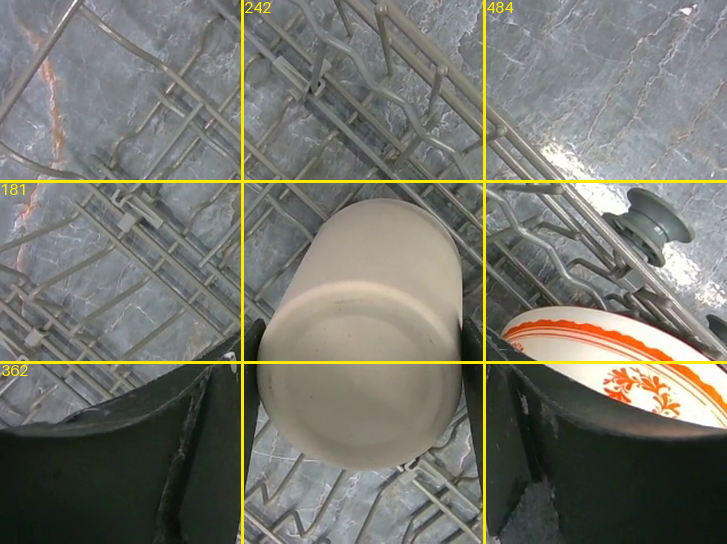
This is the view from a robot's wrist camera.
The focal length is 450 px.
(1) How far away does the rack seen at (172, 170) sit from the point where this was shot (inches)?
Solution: approximately 10.4 inches
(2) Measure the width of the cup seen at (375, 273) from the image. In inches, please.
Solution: approximately 2.2 inches
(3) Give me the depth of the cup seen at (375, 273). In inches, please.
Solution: approximately 5.0 inches
